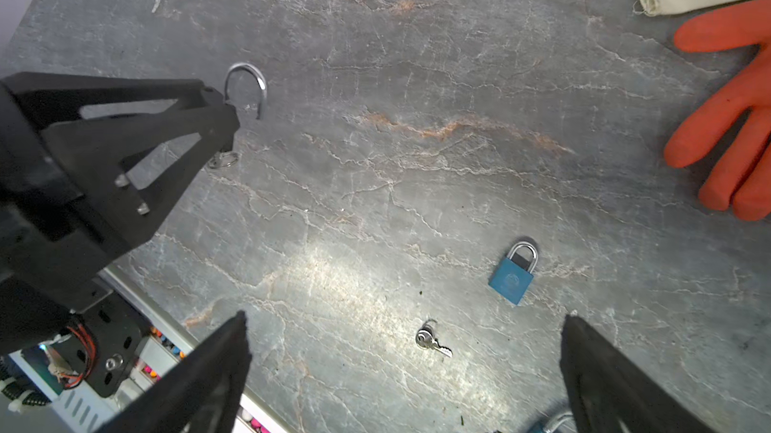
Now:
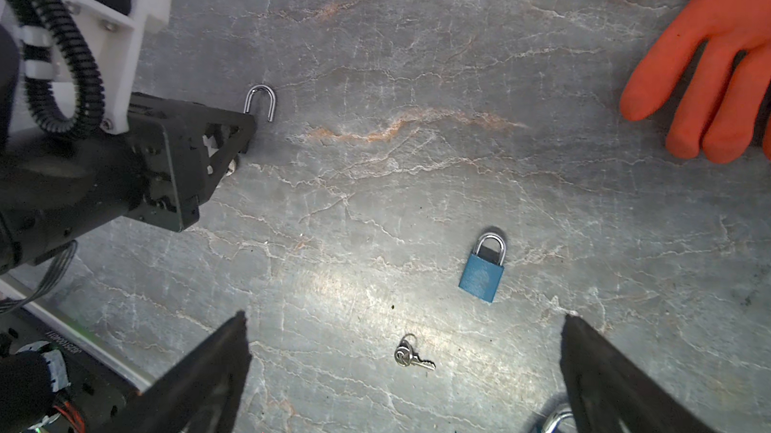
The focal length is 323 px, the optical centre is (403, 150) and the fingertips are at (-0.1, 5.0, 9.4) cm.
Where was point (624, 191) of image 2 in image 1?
[653, 228]
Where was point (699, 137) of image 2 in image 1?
[730, 193]
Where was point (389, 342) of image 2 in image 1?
[412, 324]
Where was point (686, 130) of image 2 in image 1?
[721, 185]
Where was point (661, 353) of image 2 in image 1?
[662, 378]
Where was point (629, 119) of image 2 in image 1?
[670, 165]
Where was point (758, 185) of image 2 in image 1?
out of view
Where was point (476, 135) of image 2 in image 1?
[526, 151]
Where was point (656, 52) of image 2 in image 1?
[705, 110]
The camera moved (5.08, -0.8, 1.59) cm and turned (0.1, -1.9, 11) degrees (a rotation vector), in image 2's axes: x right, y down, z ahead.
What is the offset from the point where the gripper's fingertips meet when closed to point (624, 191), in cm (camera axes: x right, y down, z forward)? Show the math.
Match in image 1: (653, 228)
Lens distortion: small
With the camera's turn undone = (653, 228) rotated by (-0.1, 1.9, -11) degrees = (681, 179)
Disparity in x = 681 - 624 = 57 px
Pixels from centre = 681 - 403 = 278 px
Depth = (focal length · move right - pixels from centre · move ahead) / disparity = (323 · 5.08 - 278 · 1.59) / 57 = (1640.84 - 442.02) / 57 = 1198.82 / 57 = 21.0 cm
Right of the camera ≈ 14.3 cm
Down from the camera ≈ 2.5 cm
From the fingertips = (right, down, depth) - fingertips = (14.3, 2.5, 21.0) - (-0.1, 5.0, 9.4) = (14.4, -2.5, 11.6) cm
Between the fingers? no
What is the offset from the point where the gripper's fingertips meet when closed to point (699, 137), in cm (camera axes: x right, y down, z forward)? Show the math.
Match in image 1: (730, 193)
Lens distortion: small
With the camera's turn undone = (730, 193) rotated by (-0.1, 1.9, -11) degrees = (755, 129)
Disparity in x = 755 - 699 = 56 px
Pixels from centre = 755 - 403 = 352 px
Depth = (focal length · move right - pixels from centre · move ahead) / disparity = (323 · 5.08 - 352 · 1.59) / 56 = (1640.84 - 559.68) / 56 = 1081.16 / 56 = 19.3 cm
Right of the camera = (x - centre x) · depth / focal length = (699 - 403) · 19.3 / 323 = 17.7 cm
Down from the camera = (y - centre y) · depth / focal length = (137 - 150) · 19.3 / 323 = -0.8 cm
From the fingertips = (right, down, depth) - fingertips = (17.7, -0.8, 19.3) - (-0.1, 5.0, 9.4) = (17.8, -5.8, 9.9) cm
Between the fingers? no
